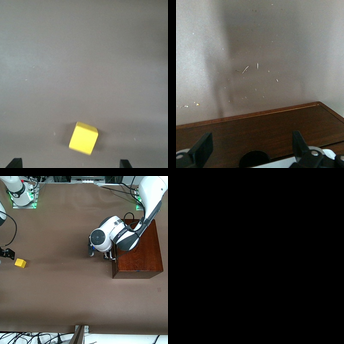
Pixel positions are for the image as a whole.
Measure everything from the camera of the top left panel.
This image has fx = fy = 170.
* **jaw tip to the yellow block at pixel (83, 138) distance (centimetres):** 18.4
